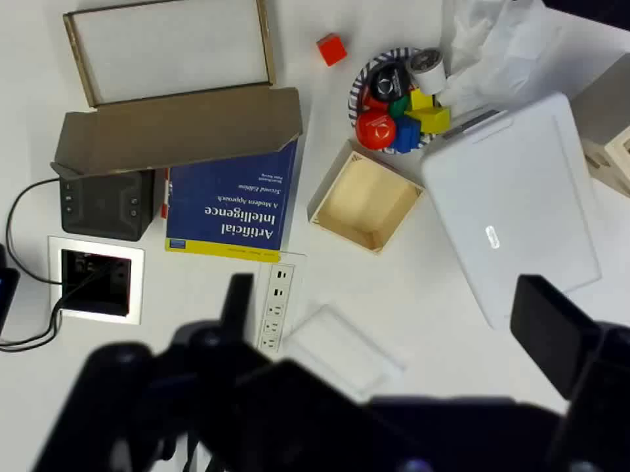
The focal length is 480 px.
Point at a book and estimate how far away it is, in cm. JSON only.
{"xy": [227, 196], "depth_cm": 74.4}
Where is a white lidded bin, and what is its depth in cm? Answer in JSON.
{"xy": [511, 202], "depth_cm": 68.3}
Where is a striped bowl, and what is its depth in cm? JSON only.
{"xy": [354, 105], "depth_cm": 69.9}
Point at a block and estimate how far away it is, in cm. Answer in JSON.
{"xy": [332, 49], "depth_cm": 64.5}
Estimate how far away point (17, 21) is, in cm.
66.0
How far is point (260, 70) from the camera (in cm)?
65.9
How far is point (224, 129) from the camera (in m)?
0.624
